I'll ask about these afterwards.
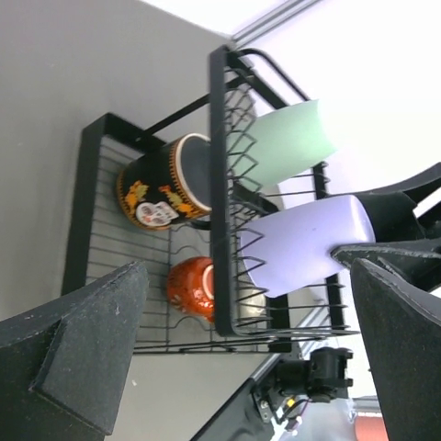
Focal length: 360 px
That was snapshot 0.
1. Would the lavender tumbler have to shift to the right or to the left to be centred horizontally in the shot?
Left
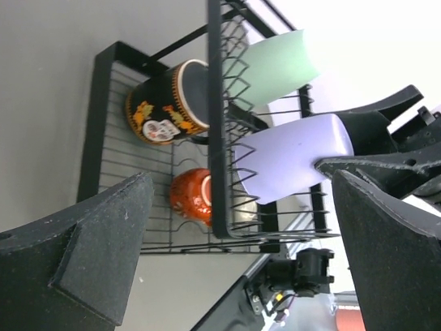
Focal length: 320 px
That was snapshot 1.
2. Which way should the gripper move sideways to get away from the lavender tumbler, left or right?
Left
